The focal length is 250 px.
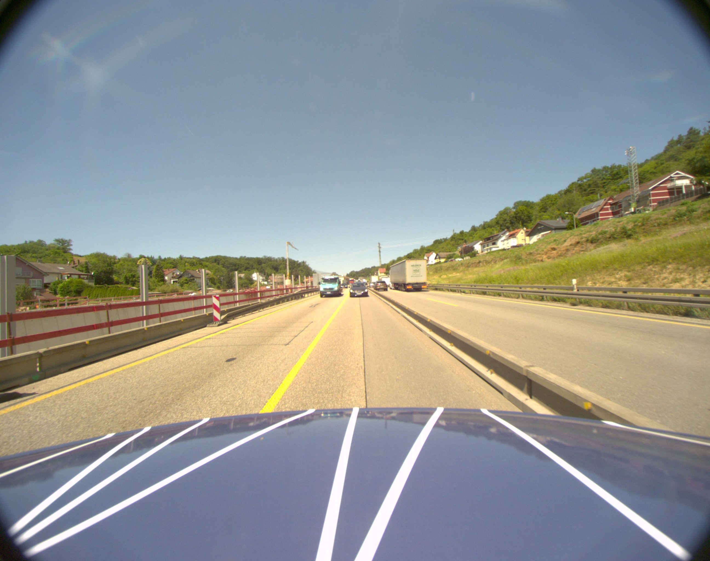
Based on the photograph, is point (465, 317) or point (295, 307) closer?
point (465, 317)

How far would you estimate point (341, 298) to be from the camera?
2407cm

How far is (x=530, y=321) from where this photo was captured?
29.4ft

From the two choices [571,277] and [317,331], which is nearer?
[317,331]

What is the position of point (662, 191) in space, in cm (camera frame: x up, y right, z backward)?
(1991, 6634, -5407)

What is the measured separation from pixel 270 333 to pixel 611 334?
9967mm

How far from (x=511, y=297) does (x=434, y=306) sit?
19.1 ft

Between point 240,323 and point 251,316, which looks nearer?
point 240,323

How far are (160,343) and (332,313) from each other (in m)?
7.41

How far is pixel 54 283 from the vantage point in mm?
68168

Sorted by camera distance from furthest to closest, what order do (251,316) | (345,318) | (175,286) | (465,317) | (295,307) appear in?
1. (175,286)
2. (295,307)
3. (251,316)
4. (345,318)
5. (465,317)

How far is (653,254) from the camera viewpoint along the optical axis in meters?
13.6

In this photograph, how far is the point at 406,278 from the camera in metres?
30.1

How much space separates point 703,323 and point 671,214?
39.3 meters

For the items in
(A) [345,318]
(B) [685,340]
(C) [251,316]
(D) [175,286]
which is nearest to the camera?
(B) [685,340]

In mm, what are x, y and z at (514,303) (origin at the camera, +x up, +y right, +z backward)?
(-1153, 9265, -14632)

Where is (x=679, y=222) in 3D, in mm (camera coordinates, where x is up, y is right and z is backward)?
(6961, 36884, -28441)

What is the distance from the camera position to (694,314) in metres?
7.48

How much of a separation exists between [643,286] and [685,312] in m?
6.44

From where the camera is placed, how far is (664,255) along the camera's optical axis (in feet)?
42.9

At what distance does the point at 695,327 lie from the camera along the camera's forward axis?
682 centimetres

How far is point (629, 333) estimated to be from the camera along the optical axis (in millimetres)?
6644

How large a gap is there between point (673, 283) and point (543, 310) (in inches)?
242
